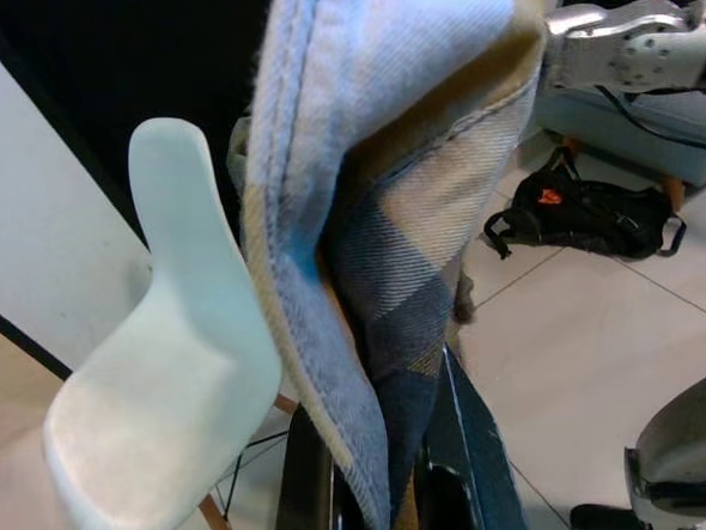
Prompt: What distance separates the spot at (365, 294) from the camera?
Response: 6.5 centimeters.

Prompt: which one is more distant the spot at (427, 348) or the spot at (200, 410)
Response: The spot at (200, 410).

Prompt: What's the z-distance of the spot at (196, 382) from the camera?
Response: 89.3 centimeters.

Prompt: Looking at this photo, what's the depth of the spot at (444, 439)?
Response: 6.8 centimeters.

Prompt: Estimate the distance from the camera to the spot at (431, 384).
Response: 6.7 centimeters.

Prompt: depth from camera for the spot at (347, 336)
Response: 6.5 centimeters.

